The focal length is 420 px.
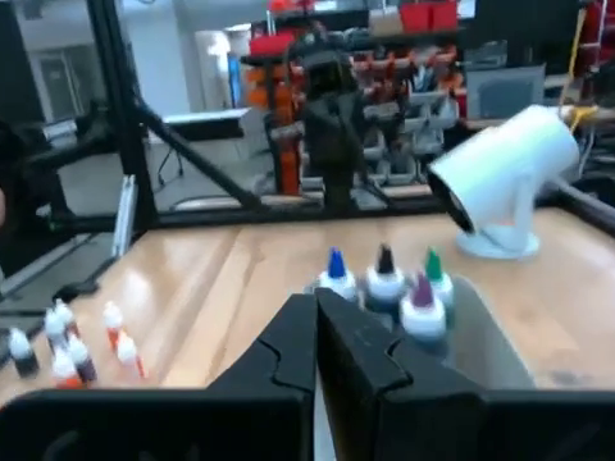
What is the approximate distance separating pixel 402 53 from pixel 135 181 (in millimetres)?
1805

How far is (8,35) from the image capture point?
2.559 m

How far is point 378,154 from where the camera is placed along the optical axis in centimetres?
230.9

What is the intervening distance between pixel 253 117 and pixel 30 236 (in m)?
2.180

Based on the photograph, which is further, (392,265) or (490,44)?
(490,44)

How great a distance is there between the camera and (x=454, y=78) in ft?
7.176

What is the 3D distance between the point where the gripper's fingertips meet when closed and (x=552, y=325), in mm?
395

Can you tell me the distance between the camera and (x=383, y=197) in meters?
0.758

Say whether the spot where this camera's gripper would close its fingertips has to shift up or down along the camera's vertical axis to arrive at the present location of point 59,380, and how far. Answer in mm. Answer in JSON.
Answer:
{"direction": "down", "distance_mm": 125}

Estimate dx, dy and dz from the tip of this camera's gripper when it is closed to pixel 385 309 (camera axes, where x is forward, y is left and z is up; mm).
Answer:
(206, -56, -40)

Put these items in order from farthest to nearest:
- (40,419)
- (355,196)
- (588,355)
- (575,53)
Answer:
(575,53) > (355,196) > (588,355) > (40,419)

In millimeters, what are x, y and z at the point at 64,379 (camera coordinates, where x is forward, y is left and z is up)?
(348, 215, -132)

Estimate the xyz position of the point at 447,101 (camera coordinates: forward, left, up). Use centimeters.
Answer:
(218.4, -71.0, 65.7)

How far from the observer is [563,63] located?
3.476 m

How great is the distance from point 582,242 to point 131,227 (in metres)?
0.691

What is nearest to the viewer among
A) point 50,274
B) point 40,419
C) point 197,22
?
point 40,419

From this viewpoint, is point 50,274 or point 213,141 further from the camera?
point 213,141

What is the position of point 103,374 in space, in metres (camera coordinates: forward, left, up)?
(0.385, 0.198, -0.139)

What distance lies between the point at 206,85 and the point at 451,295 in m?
4.700

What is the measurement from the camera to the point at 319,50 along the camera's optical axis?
0.579 metres

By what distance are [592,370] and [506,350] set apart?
0.137 metres

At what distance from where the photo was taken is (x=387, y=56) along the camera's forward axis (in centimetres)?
214.8

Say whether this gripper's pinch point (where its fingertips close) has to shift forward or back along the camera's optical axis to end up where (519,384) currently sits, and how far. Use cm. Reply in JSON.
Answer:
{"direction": "forward", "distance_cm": 15.2}

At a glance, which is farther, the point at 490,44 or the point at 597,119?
the point at 490,44

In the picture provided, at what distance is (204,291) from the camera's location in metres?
0.532

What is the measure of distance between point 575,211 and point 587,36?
136.94 inches

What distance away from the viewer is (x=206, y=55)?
443.1 cm
